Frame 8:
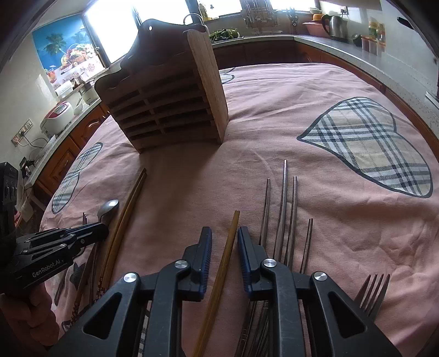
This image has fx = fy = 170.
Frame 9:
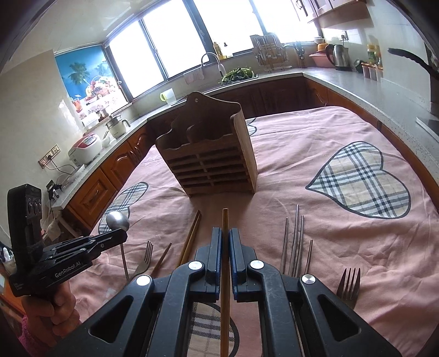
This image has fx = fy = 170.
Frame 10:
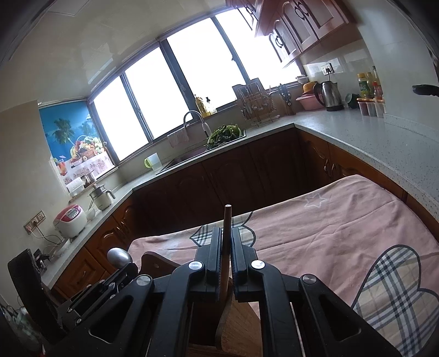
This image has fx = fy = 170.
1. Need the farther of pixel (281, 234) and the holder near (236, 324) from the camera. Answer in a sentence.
Pixel (281, 234) is the more distant one.
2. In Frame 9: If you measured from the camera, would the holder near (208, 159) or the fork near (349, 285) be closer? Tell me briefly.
Closer: the fork
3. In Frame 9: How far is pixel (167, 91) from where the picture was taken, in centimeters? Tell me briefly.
Roughly 151.1 centimeters from the viewpoint.
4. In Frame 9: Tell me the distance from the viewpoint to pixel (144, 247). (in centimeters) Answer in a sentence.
It's about 27.7 centimeters away.
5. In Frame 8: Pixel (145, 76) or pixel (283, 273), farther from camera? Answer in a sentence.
Pixel (145, 76) is more distant.
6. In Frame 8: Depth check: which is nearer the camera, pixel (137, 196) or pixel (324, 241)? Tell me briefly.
Should be pixel (324, 241).
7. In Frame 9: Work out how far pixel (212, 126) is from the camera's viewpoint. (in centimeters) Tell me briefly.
Approximately 28.0 centimeters.
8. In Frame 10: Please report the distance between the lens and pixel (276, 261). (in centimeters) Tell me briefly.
Maybe 28.2 centimeters.
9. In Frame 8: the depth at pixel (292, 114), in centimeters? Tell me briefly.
20.3 centimeters.
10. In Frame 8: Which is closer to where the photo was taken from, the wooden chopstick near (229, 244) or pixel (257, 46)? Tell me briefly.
the wooden chopstick near (229, 244)
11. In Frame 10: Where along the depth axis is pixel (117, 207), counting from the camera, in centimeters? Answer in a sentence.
Its depth is about 114.7 centimeters.
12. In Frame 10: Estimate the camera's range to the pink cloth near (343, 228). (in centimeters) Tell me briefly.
About 26.3 centimeters.
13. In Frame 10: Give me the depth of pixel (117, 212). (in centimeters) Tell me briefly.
About 113.6 centimeters from the camera.
